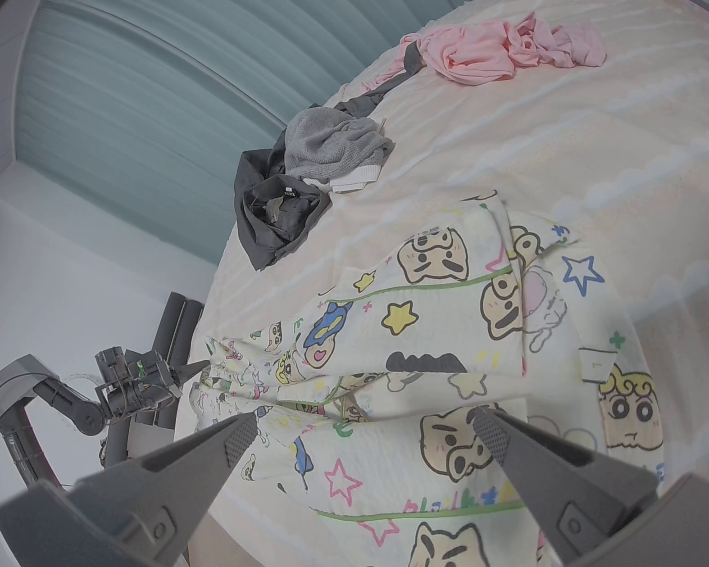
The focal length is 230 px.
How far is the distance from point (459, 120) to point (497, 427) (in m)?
0.30

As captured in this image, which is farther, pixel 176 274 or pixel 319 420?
pixel 176 274

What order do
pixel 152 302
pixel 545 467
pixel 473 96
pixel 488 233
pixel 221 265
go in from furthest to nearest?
pixel 152 302 → pixel 221 265 → pixel 473 96 → pixel 488 233 → pixel 545 467

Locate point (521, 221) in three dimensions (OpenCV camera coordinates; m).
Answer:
(0.105, -0.041, 0.125)

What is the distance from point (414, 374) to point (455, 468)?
2.63 inches

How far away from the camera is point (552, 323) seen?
0.10 m

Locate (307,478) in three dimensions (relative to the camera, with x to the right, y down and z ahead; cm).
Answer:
(-3.2, 13.0, 12.4)

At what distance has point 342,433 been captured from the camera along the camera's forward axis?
4.92 inches

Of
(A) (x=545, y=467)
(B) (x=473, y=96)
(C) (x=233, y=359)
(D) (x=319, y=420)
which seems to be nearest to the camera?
(A) (x=545, y=467)

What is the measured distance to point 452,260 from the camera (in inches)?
5.47

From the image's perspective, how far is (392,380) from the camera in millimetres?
156

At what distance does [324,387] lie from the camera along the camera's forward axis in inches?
6.80

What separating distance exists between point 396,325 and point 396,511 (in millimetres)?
109

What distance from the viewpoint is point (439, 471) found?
0.09 m

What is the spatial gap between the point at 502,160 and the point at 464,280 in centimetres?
12.4

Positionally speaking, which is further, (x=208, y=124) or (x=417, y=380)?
(x=208, y=124)

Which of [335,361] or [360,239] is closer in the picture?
[335,361]

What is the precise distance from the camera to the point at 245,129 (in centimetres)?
128.5

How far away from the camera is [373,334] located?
0.482 ft

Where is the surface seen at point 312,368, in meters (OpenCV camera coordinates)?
(-0.032, 0.063, 0.166)

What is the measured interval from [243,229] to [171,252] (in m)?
2.27

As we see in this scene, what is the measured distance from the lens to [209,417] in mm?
330

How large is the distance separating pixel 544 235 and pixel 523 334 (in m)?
0.06
